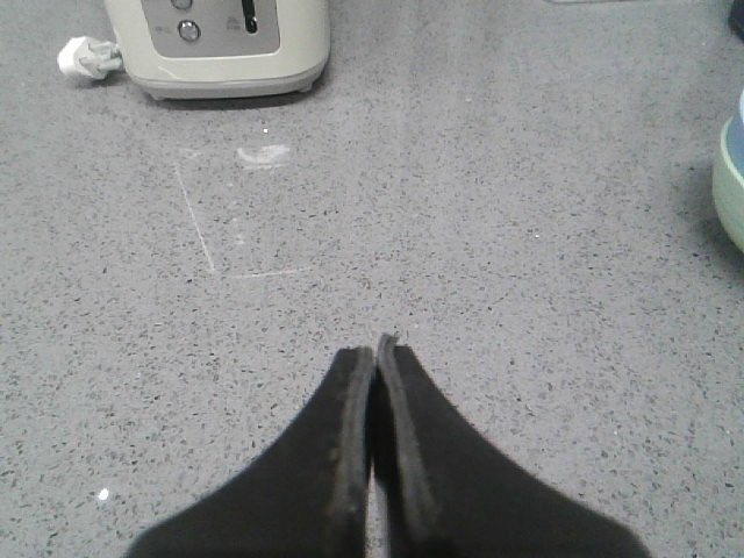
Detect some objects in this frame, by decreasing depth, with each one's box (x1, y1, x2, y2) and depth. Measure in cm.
- white power plug: [57, 36, 123, 80]; 43.4 cm
- white toaster: [105, 0, 330, 99]; 38.6 cm

